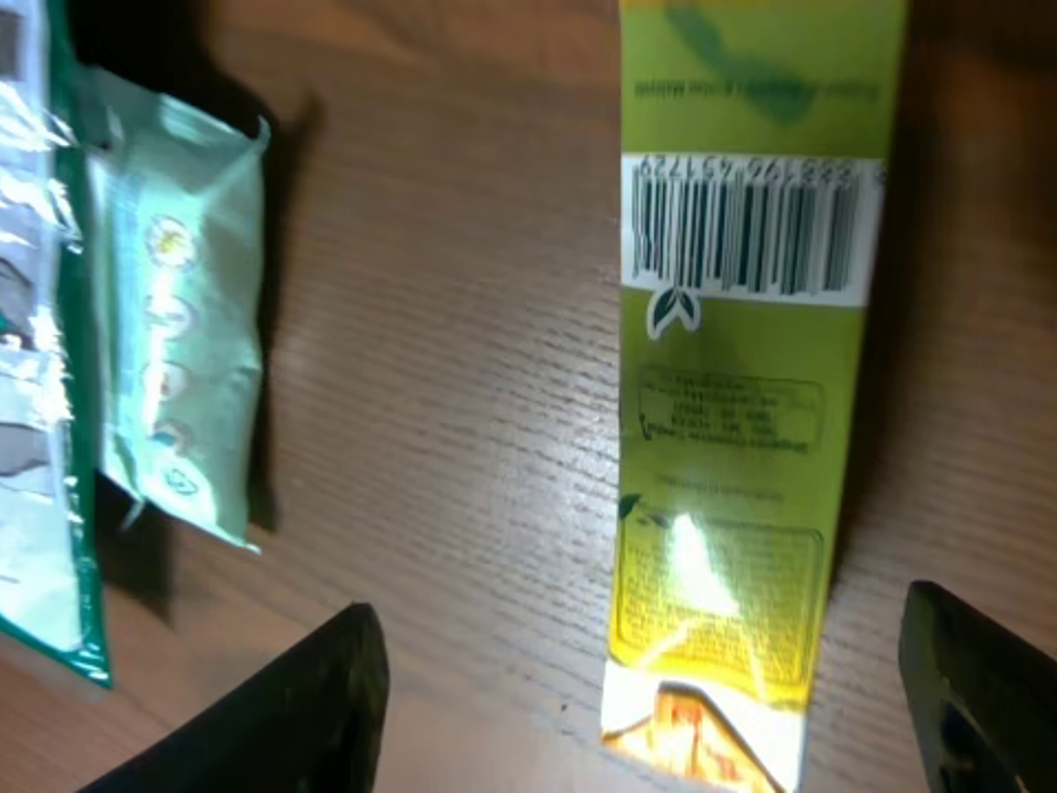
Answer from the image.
If this photo were rotated 180 degrees, which would then sit nearer the top edge, the package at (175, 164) or the packet at (12, 571)?
the packet
Would it be a mistake to describe the package as being to the right of the packet at (12, 571) in this photo?
no
Suppose the package is moved to where the black barcode now sits. Which way does it go in the image, right or left?
right
If you rotated this photo by 180 degrees, would the package be the higher of the two, compared with the packet at (12, 571)?
no
A box must be placed so both the black barcode and the packet at (12, 571) are to its right in the image. Which one should it sit just beside, the black barcode or the packet at (12, 571)?
the packet
If something moved straight from the lens to each object at the same pace, which trip, to the black barcode or the packet at (12, 571), would be slower?
the packet
